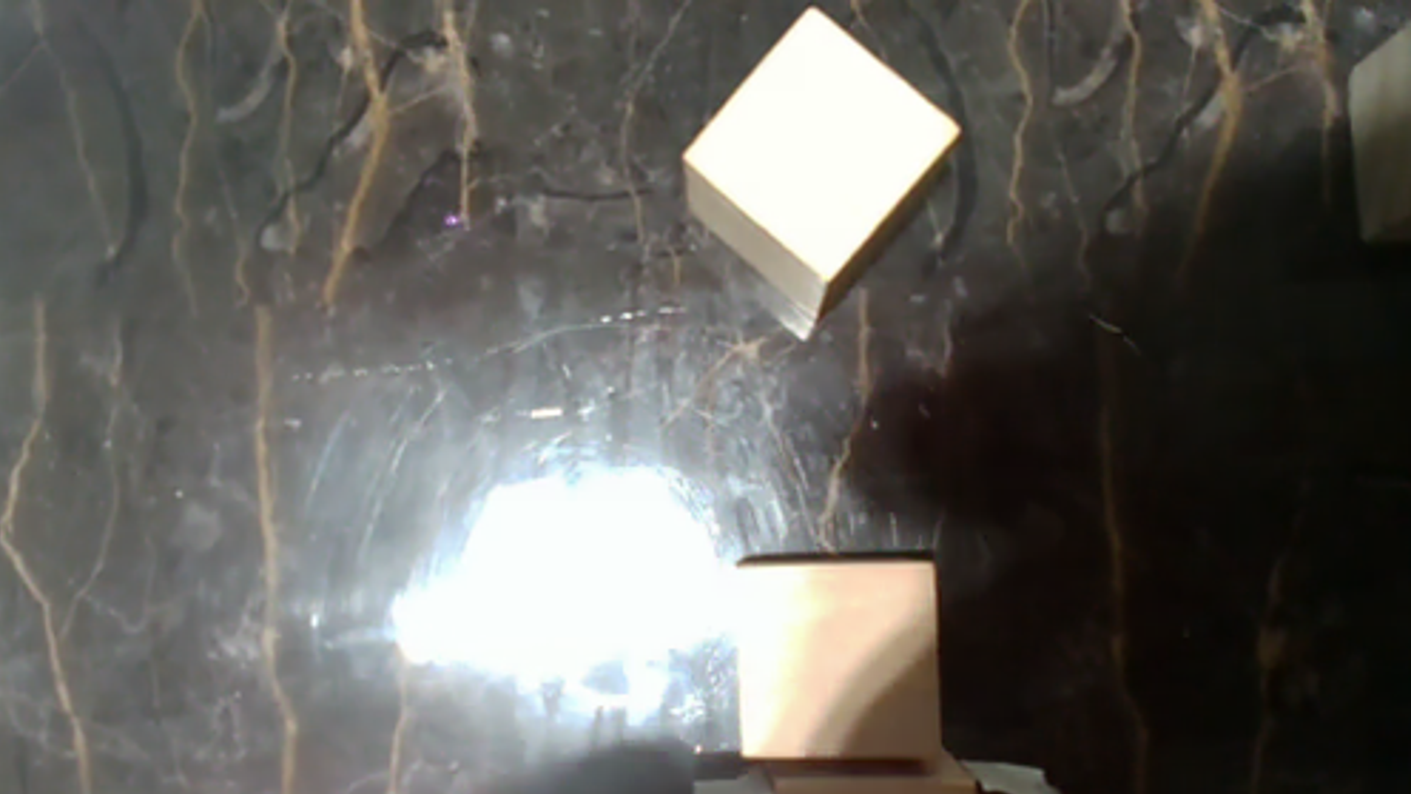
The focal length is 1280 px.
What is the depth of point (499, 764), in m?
0.226
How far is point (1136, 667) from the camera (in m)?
0.219
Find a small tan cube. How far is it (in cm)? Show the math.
Location: (823, 143)
Endpoints: (740, 251), (889, 72)
Span in pixels = sqrt((889 - 740)**2 + (251 - 72)**2) = 233 px
Real span ~ 3.6 cm
Distance = focal length * real span / span in pixels = 1280 * 3.6 / 233 = 19.8 cm
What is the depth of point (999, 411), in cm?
22.1
